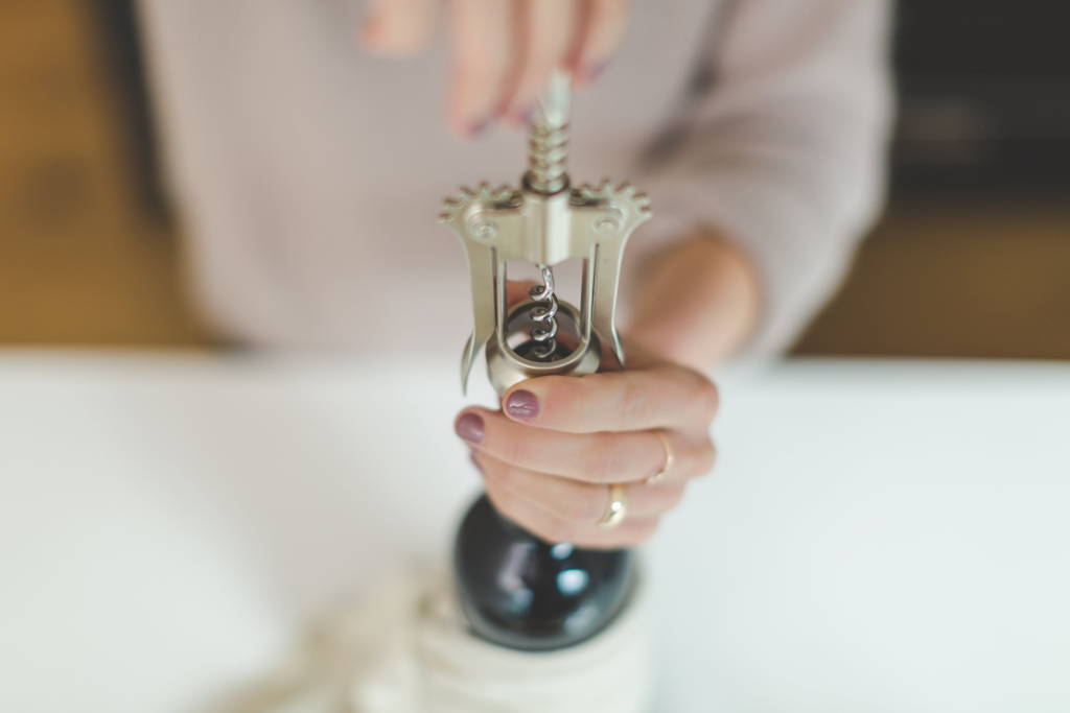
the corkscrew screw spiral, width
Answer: 0.9 centimeters
